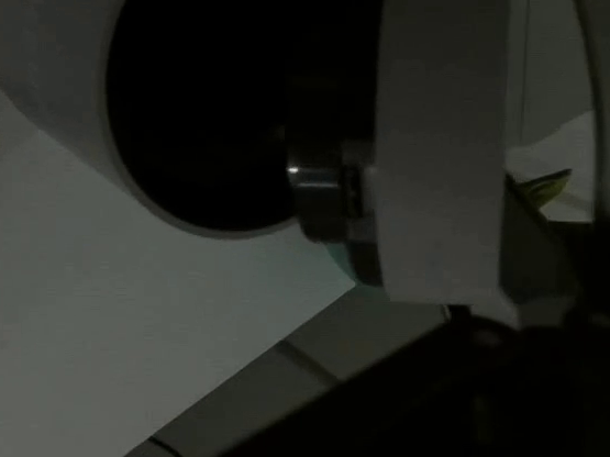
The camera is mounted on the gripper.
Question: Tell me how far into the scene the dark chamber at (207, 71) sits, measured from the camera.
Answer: The camera is separated from the dark chamber at (207, 71) by 9.5 inches.

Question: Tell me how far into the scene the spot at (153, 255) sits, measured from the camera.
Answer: The camera is separated from the spot at (153, 255) by 23.8 inches.

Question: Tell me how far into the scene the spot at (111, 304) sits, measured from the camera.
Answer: The camera is separated from the spot at (111, 304) by 23.6 inches.

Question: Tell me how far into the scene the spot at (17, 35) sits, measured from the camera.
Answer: The camera is separated from the spot at (17, 35) by 10.9 inches.

